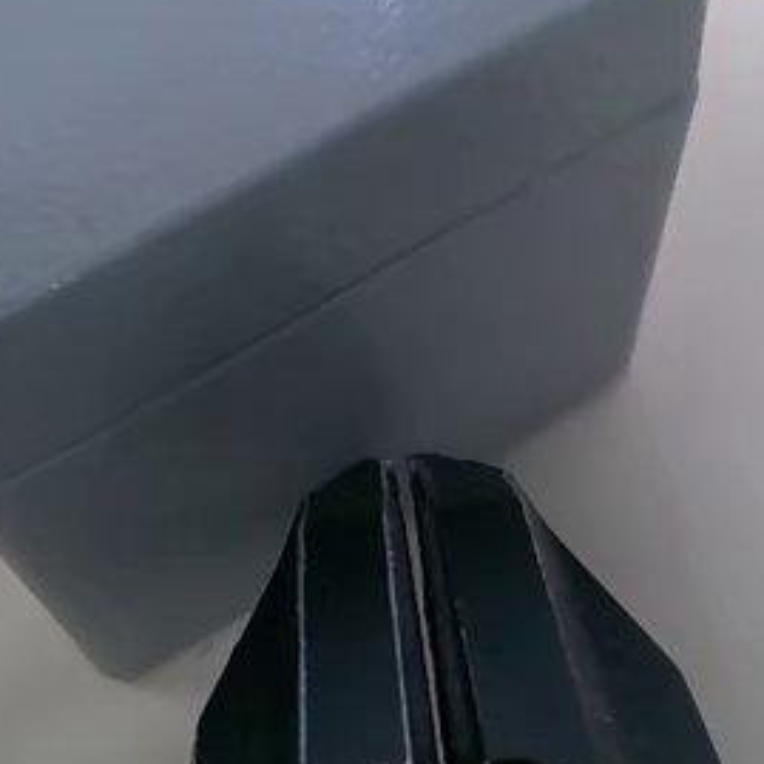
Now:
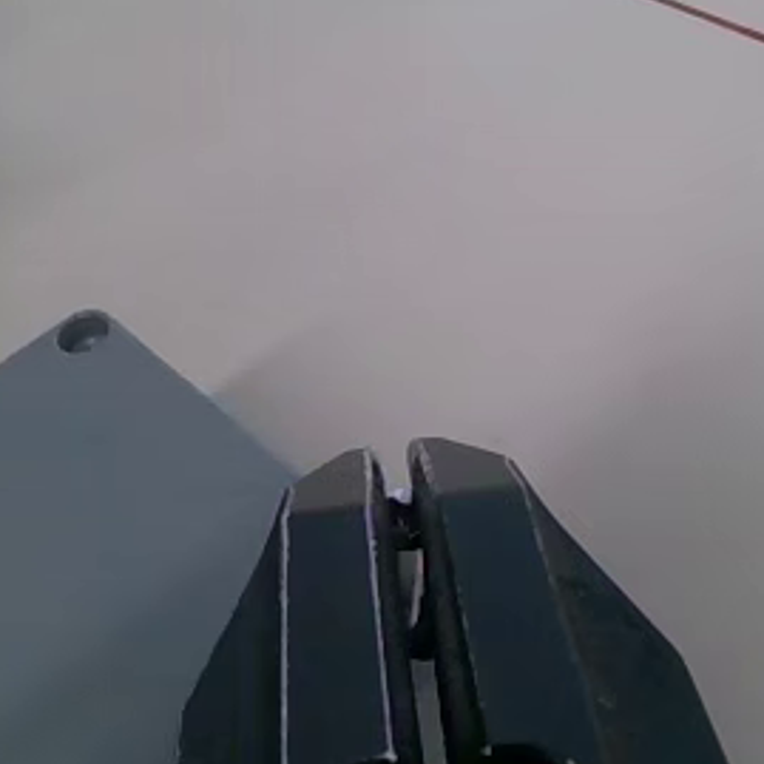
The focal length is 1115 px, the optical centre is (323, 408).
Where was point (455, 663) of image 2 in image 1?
on the gripper
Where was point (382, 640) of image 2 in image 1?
on the gripper
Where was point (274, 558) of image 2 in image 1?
on the gripper
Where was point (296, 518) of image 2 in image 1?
on the gripper
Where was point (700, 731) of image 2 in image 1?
on the gripper
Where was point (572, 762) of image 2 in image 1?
on the gripper
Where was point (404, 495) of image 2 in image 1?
on the gripper
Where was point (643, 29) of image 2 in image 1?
out of view
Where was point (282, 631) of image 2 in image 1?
on the gripper
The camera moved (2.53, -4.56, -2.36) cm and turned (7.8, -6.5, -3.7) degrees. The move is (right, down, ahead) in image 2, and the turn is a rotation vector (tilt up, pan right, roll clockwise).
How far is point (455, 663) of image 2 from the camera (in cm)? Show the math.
Same point in image 1: it moves with the camera, so can't triangulate
Depth ≈ 7.0 cm
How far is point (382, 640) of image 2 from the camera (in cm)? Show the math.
Same point in image 1: it moves with the camera, so can't triangulate
Depth ≈ 7.1 cm
